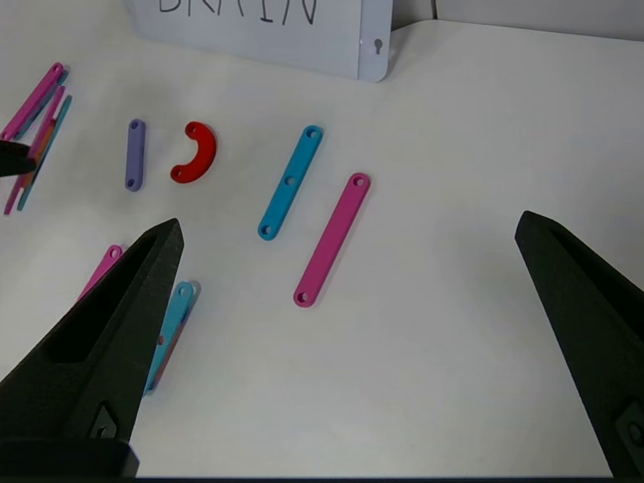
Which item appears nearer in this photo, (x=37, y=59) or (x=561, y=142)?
(x=561, y=142)

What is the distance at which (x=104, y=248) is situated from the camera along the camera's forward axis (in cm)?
47.9

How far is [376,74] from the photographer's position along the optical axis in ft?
1.346

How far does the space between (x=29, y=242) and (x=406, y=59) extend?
482mm

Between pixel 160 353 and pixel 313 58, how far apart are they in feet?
1.058

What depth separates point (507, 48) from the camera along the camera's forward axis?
1.249 feet

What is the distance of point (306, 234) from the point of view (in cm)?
40.1

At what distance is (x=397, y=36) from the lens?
42.0 centimetres

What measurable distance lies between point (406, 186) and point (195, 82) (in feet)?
0.917

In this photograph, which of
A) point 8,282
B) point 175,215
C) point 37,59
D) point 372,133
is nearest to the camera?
point 372,133

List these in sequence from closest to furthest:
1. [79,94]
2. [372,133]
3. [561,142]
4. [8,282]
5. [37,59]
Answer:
[561,142], [372,133], [8,282], [79,94], [37,59]

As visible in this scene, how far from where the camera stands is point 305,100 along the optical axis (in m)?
0.439

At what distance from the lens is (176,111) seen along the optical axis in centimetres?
49.4

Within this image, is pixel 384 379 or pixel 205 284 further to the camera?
pixel 205 284

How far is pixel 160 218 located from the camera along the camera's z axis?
18.20 inches

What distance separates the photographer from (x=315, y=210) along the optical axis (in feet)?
1.325

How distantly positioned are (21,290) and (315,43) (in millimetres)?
436

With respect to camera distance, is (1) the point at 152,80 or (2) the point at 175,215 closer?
(2) the point at 175,215

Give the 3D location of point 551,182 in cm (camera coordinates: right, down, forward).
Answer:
(17.9, -4.6, 34.1)

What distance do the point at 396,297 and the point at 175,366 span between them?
0.219m

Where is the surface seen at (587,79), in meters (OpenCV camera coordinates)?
(0.213, -0.130, 0.352)

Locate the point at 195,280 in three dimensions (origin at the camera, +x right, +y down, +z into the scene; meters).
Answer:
(-0.125, 0.039, 0.428)

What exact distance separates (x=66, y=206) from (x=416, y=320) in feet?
1.413
